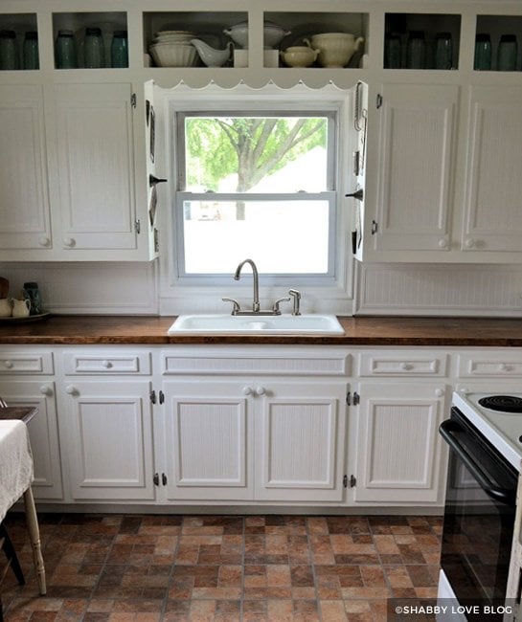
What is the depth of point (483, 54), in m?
2.695
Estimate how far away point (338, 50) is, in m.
2.689
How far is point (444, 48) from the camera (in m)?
2.691
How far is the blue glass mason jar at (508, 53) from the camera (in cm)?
269.5
